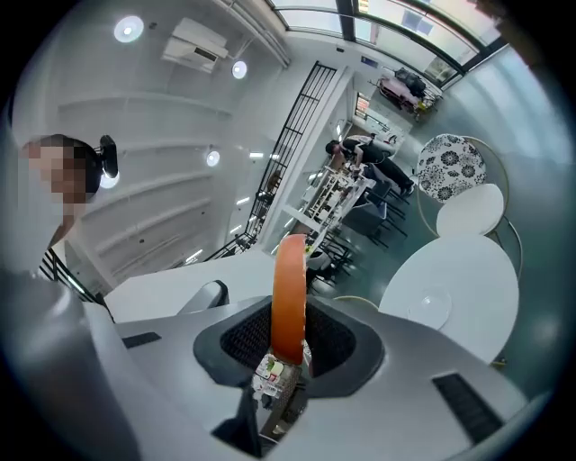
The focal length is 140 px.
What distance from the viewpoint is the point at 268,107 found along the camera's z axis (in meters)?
3.994

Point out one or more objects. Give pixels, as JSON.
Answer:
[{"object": "bread slice", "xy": [289, 293]}, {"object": "table", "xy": [469, 298]}]

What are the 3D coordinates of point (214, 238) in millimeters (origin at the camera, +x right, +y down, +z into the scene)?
(-4592, 555, 7856)

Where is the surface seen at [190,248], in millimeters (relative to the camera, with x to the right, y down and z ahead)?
(-5481, 1052, 6616)

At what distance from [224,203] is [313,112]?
5.695 m

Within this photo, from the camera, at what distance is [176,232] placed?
17.360 ft

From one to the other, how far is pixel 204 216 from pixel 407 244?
781.0cm

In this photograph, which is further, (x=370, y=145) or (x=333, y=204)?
(x=333, y=204)

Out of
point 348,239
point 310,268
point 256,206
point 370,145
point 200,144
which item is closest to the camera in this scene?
point 370,145

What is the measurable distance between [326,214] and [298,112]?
3765 millimetres

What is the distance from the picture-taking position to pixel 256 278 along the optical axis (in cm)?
344.2

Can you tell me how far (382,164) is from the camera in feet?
5.692

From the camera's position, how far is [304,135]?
12.434ft

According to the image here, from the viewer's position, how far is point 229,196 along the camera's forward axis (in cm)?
649.1

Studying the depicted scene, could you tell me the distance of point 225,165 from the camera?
5.619 metres

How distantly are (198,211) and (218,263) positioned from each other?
13.274ft

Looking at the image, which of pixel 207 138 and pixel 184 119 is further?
pixel 207 138

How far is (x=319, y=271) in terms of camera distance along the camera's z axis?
2.579 m
